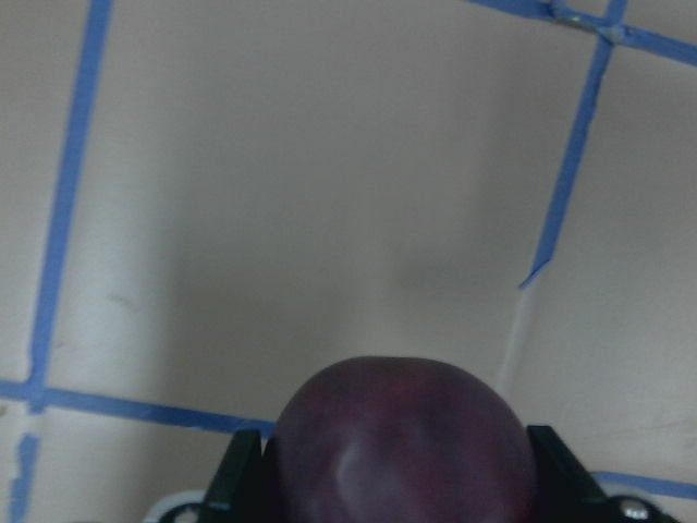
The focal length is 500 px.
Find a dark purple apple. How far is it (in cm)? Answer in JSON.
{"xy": [386, 440], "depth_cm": 13.3}
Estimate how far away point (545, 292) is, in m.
0.276
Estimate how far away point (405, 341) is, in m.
0.271
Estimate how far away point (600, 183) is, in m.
0.271
